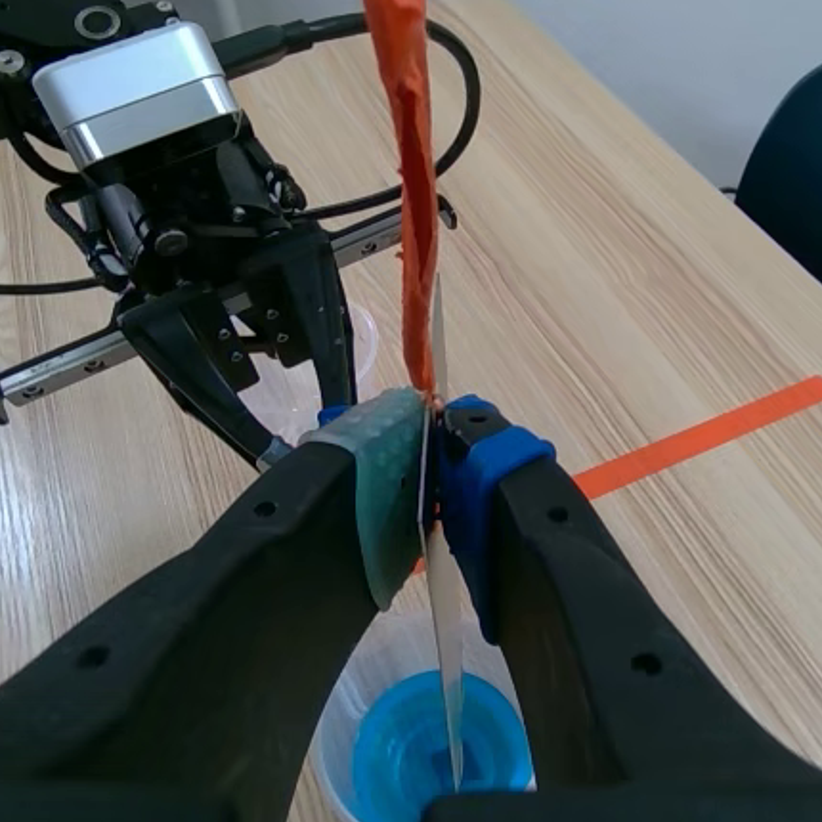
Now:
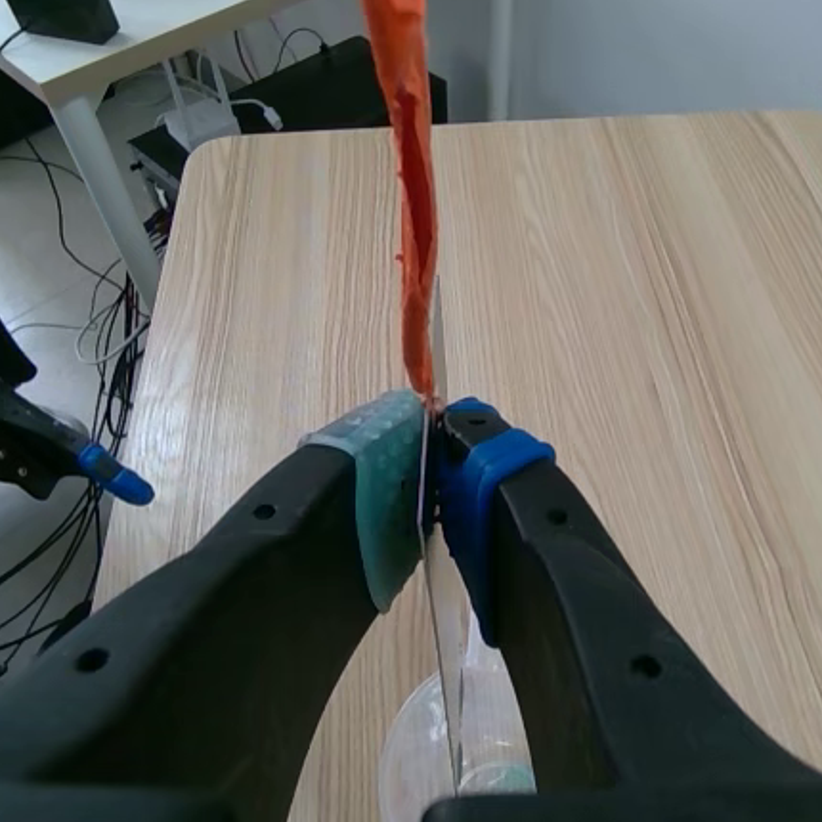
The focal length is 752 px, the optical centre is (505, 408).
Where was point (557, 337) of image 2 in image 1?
[307, 173]
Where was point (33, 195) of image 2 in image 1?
out of view
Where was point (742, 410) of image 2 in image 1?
[455, 186]
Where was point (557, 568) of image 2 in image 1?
on the gripper
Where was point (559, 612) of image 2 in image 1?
on the gripper
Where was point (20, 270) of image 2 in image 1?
out of view
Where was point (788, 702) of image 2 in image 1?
[514, 338]
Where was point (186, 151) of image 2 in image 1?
out of view
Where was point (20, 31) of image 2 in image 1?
out of view
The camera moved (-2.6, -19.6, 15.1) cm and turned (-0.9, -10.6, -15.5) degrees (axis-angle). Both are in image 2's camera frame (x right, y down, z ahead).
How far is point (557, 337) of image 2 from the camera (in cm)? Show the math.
Same point in image 1: (307, 173)
Lens distortion: small
Corrected for the turn = (307, 173) rotated by (0.9, 10.6, 15.5) degrees = (518, 140)
Parallax in y = 140 - 337 = -197 px
Pixels from centre = 140 - 408 = -268 px
Depth = (focal length × move down - pixels from centre × move ahead) / parallax = (752 × (-19.6) - (-268) × 15.1) / (-197) = (-14739.2 - (-4046.8)) / (-197) = -10692.4 / (-197) = 54.3 cm
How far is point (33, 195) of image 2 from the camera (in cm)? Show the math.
Same point in image 1: out of view, so can't triangulate
Depth ≈ 175.6 cm
